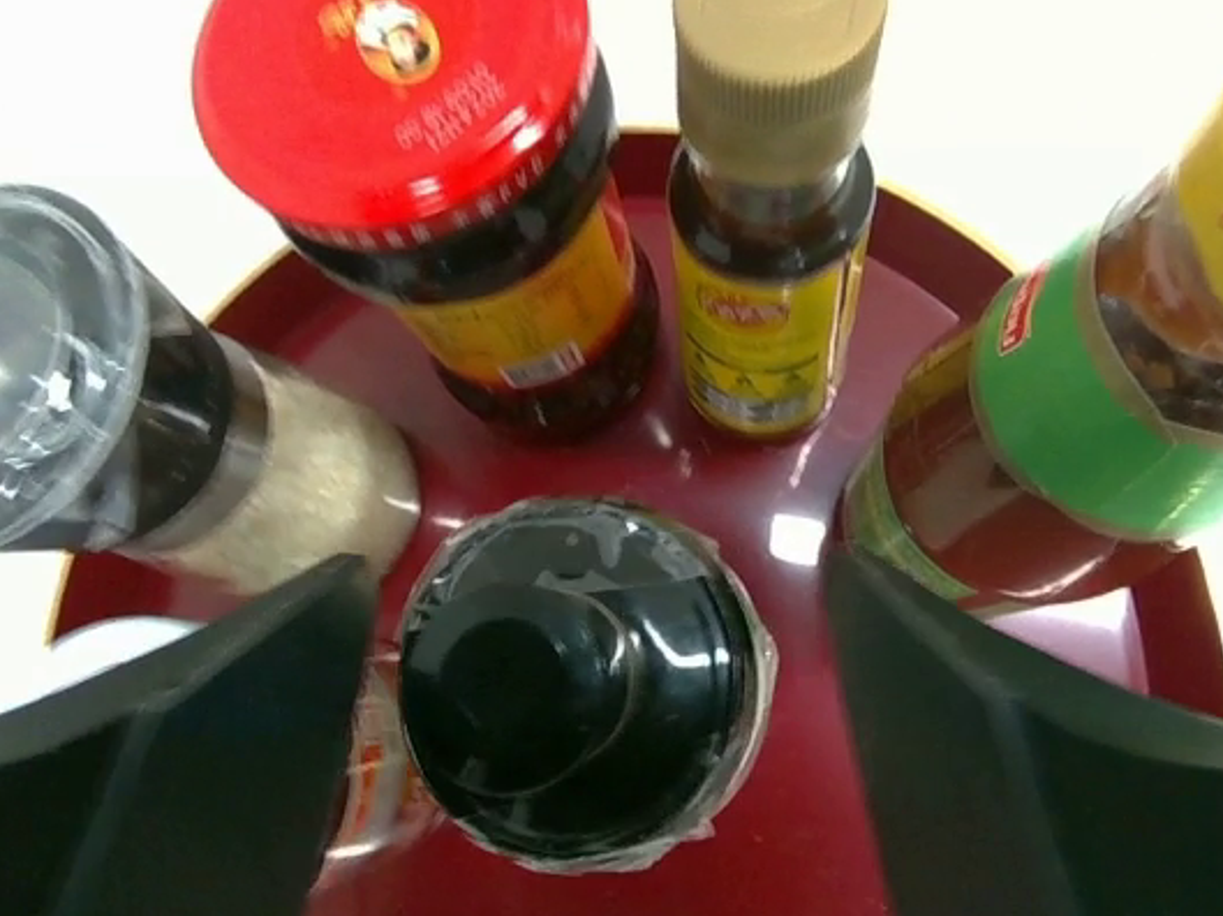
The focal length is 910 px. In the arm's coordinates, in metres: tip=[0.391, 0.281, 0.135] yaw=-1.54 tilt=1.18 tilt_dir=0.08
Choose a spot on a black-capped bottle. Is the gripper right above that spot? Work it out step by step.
Black-capped bottle: pixel (579, 676)
Where the gripper would land: (597, 570)
Offset right in the image ≈ 0.004 m
Offset up in the image ≈ -0.020 m
Image right, in the arm's axes = (cos(yaw), sin(yaw)) = (cos(-1.54), sin(-1.54)) = (0.031, -1.000)
Image up, in the arm's axes = (-sin(yaw), cos(yaw)) = (1.000, 0.031)
Move = offset right × image right + offset up × image up = 0.004 × (0.031, -1.000) + (-0.020) × (1.000, 0.031) = (-0.020, -0.005) m
New position = tip + move = (0.391, 0.281) + (-0.020, -0.005) = (0.371, 0.276) m
Distance to move = √((-0.020)² + (-0.005)²) = 0.021 m
Lined up (within 0.02 m)? 0.021 ≥ 0.02, so no
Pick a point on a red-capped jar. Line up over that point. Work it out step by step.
Red-capped jar: pixel (396, 33)
Where the gripper would land: (597, 570)
Offset right in the image ≈ -0.025 m
Offset up in the image ≈ 0.079 m
Image right, in the arm's axes = (cos(yaw), sin(yaw)) = (cos(-1.54), sin(-1.54)) = (0.031, -1.000)
Image up, in the arm's axes = (-sin(yaw), cos(yaw)) = (1.000, 0.031)
Move = offset right × image right + offset up × image up = -0.025 × (0.031, -1.000) + 0.079 × (1.000, 0.031) = (0.078, 0.027) m
New position = tip + move = (0.391, 0.281) + (0.078, 0.027) = (0.469, 0.308) m
Distance to move = √(0.078² + 0.027²) = 0.083 m
Lined up already (within 0.02 m)? 0.083 ≥ 0.02, so no
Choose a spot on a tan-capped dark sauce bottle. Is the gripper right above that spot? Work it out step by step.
Tan-capped dark sauce bottle: pixel (777, 28)
Where the gripper would land: (597, 570)
Offset right in the image ≈ 0.033 m
Offset up in the image ≈ 0.058 m
Image right, in the arm's axes = (cos(yaw), sin(yaw)) = (cos(-1.54), sin(-1.54)) = (0.031, -1.000)
Image up, in the arm's axes = (-sin(yaw), cos(yaw)) = (1.000, 0.031)
Move = offset right × image right + offset up × image up = 0.033 × (0.031, -1.000) + 0.058 × (1.000, 0.031) = (0.059, -0.031) m
New position = tip + move = (0.391, 0.281) + (0.059, -0.031) = (0.450, 0.250) m
Distance to move = √(0.059² + (-0.031)²) = 0.067 m
Lined up (within 0.02 m)? 0.067 ≥ 0.02, so no
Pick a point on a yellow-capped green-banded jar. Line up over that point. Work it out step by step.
Yellow-capped green-banded jar: pixel (1180, 352)
Where the gripper would land: (597, 570)
Offset right in the image ≈ 0.066 m
Offset up in the image ≈ 0.006 m
Image right, in the arm's axes = (cos(yaw), sin(yaw)) = (cos(-1.54), sin(-1.54)) = (0.031, -1.000)
Image up, in the arm's axes = (-sin(yaw), cos(yaw)) = (1.000, 0.031)
Move = offset right × image right + offset up × image up = 0.066 × (0.031, -1.000) + 0.006 × (1.000, 0.031) = (0.008, -0.066) m
New position = tip + move = (0.391, 0.281) + (0.008, -0.066) = (0.399, 0.215) m
Distance to move = √(0.008² + (-0.066)²) = 0.066 m
Lined up already (within 0.02 m)? 0.066 ≥ 0.02, so no
